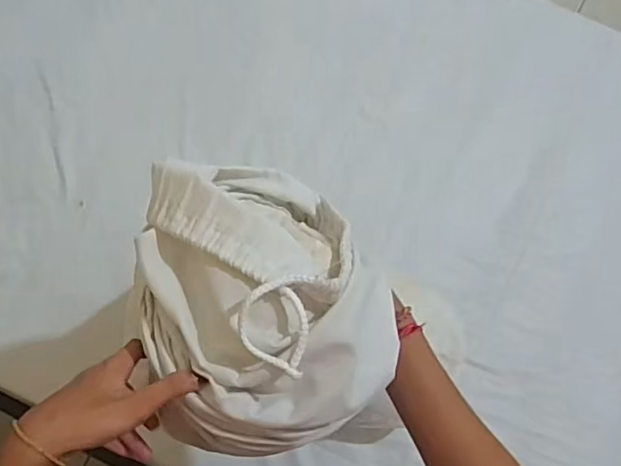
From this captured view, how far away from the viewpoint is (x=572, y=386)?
0.99 m

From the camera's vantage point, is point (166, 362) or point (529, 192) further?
point (529, 192)

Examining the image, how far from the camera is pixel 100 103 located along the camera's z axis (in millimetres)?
983

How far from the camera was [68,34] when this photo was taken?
994 mm

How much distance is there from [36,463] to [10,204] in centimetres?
66.2

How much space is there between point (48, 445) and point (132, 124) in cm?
72.8

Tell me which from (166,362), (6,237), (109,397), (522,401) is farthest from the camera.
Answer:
(522,401)

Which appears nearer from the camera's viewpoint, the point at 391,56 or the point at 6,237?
the point at 6,237

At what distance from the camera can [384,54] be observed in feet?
3.39

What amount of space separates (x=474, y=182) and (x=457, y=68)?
188 mm

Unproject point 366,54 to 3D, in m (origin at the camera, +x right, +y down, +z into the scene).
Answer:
(0.087, -0.286, 1.032)

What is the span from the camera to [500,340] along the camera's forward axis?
989mm

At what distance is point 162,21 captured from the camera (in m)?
1.03

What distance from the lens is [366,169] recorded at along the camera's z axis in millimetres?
1017

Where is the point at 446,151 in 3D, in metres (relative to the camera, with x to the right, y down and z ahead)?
(0.223, -0.129, 1.036)

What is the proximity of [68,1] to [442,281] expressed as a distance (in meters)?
0.78

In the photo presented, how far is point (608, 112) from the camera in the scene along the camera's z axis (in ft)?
3.50

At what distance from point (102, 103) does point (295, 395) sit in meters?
0.76

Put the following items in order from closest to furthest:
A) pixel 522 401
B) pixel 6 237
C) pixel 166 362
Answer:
pixel 166 362
pixel 6 237
pixel 522 401

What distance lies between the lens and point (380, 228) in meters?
1.00

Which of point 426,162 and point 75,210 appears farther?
point 426,162

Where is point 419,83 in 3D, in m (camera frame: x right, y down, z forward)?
(0.175, -0.238, 1.039)

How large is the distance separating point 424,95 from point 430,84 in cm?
2.0
